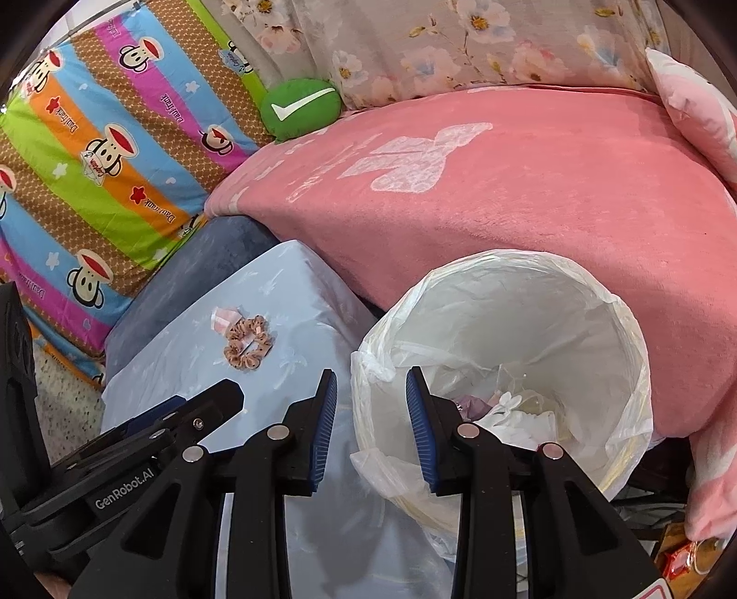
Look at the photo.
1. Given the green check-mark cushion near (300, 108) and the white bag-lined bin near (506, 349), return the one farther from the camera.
The green check-mark cushion lies farther out.
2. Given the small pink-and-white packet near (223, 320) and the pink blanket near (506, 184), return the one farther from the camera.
The small pink-and-white packet lies farther out.
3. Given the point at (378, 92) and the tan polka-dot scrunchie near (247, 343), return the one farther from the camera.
The point at (378, 92) lies farther out.
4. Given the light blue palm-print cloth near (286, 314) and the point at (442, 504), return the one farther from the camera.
The light blue palm-print cloth near (286, 314) lies farther out.
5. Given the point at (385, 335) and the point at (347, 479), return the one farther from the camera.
The point at (385, 335) lies farther out.
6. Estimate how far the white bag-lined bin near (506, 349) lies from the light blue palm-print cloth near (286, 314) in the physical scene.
Roughly 0.292m in a straight line.
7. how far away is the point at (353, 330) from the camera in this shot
0.396m, roughly.
